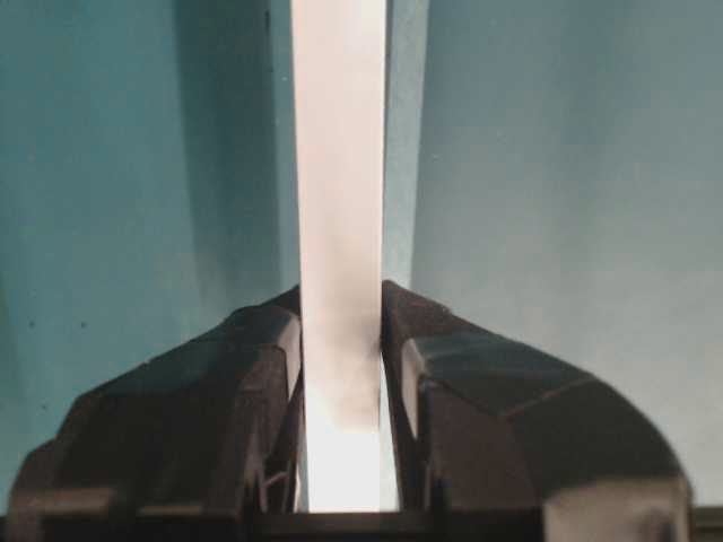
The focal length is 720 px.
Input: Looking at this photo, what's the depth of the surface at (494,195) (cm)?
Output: The camera is 27 cm from the surface at (494,195).
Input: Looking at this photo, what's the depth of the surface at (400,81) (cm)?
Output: The camera is 25 cm from the surface at (400,81).
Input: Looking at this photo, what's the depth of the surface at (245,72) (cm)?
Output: The camera is 25 cm from the surface at (245,72).
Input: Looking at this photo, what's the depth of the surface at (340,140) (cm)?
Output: The camera is 12 cm from the surface at (340,140).
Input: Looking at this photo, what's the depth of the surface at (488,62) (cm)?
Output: The camera is 25 cm from the surface at (488,62).
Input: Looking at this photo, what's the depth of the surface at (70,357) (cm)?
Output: The camera is 29 cm from the surface at (70,357).
